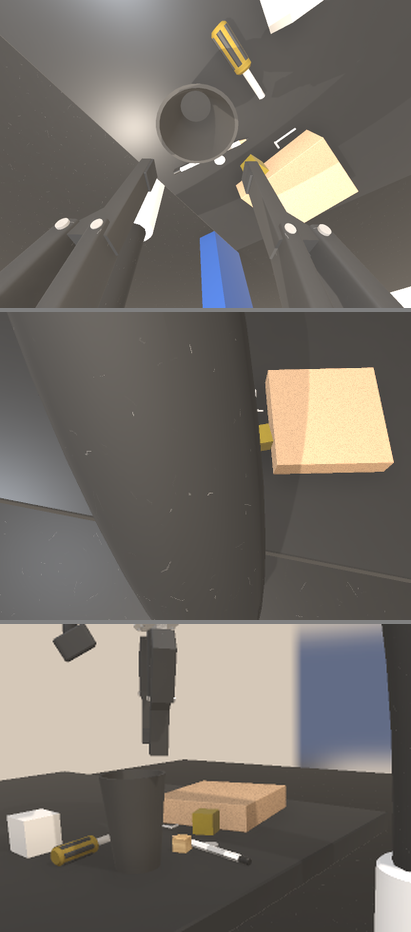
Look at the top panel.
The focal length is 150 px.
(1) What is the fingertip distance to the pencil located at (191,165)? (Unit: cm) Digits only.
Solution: 14.3
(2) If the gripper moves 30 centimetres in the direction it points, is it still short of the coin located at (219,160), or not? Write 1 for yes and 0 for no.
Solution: 0
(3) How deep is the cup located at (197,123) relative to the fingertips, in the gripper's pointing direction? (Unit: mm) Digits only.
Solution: 119
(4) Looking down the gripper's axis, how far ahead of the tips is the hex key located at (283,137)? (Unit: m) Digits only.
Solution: 0.138
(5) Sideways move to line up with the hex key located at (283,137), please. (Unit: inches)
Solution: right by 5.4
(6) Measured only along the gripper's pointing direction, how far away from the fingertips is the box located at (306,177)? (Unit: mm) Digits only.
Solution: 103
